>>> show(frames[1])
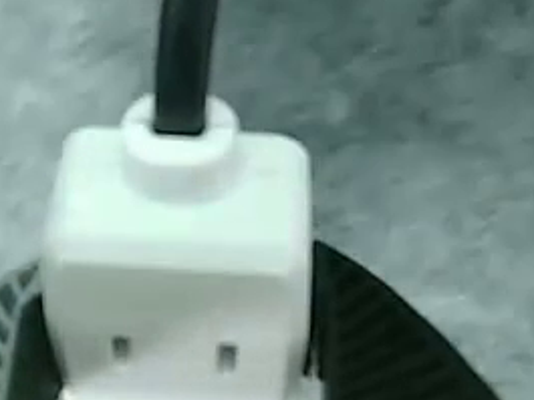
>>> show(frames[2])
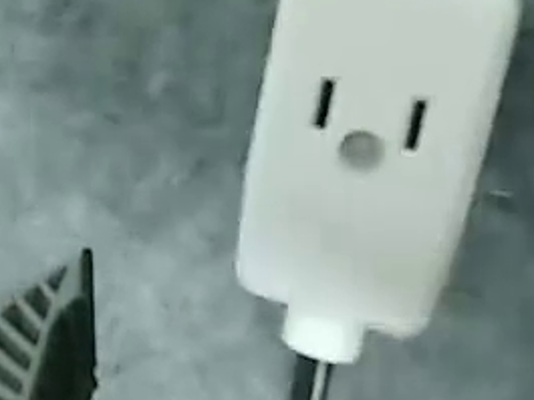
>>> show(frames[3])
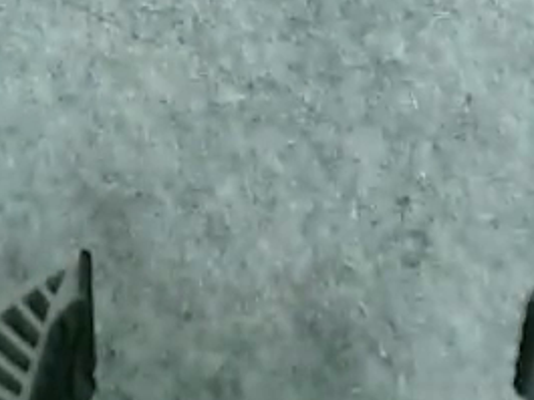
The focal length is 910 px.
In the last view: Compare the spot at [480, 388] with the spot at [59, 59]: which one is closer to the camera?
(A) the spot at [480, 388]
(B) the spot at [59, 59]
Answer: B
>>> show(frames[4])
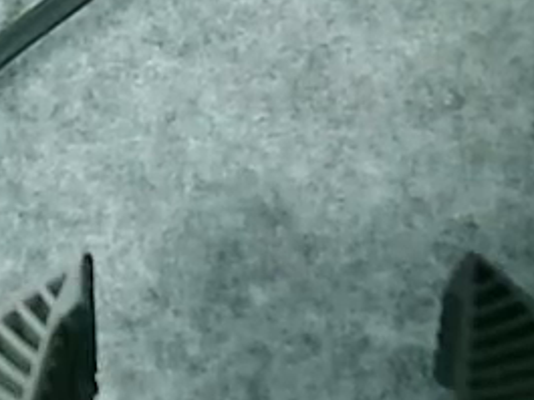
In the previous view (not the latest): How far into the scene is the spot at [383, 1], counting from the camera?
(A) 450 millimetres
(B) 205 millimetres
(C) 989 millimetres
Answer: B
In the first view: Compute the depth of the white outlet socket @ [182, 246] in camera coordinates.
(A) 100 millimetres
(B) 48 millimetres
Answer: A
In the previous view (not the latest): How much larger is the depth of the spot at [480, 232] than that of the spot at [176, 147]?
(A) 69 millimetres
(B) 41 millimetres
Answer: B
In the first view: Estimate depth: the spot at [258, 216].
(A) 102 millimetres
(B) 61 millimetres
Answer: A
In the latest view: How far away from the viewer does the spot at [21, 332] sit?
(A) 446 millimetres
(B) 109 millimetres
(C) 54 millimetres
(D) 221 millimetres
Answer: B
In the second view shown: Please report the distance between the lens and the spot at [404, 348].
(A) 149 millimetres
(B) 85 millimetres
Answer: A
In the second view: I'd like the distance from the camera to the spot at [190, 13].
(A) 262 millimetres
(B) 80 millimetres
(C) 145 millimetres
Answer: C
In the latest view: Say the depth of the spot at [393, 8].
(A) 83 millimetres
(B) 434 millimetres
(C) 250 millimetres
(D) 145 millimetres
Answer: D
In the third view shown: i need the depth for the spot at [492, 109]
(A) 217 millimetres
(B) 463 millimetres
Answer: A
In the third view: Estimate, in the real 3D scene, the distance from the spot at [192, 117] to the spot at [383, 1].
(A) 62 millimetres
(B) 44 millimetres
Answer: A
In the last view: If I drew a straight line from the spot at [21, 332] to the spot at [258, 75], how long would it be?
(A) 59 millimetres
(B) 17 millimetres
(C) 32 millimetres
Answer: A
